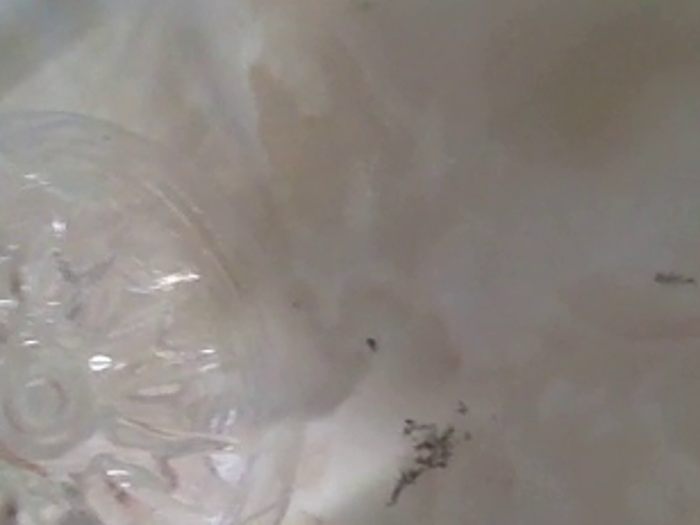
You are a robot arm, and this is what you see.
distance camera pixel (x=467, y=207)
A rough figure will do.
100mm
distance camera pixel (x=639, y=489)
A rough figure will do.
95mm
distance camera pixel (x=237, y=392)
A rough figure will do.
121mm
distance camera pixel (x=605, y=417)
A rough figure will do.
95mm
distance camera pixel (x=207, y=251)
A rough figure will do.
121mm
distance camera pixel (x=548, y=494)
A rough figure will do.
102mm
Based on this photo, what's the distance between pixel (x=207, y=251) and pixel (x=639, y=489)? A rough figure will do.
63mm
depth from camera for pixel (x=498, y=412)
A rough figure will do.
103mm
